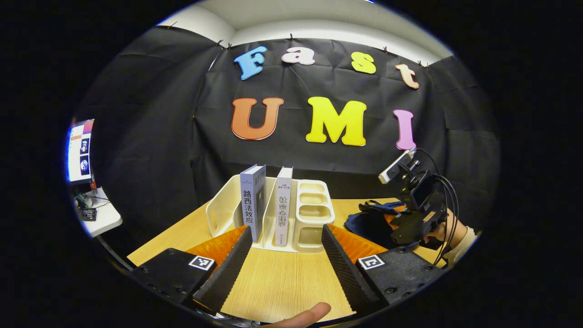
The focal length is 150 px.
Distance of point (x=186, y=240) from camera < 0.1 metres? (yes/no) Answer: No
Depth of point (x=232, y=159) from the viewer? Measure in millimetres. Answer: 744 millimetres
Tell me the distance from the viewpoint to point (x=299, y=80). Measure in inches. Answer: 27.3 inches
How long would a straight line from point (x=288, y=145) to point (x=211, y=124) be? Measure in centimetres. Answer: 47.1 centimetres
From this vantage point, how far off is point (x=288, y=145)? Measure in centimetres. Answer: 73.2 centimetres
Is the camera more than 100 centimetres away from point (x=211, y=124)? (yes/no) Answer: No
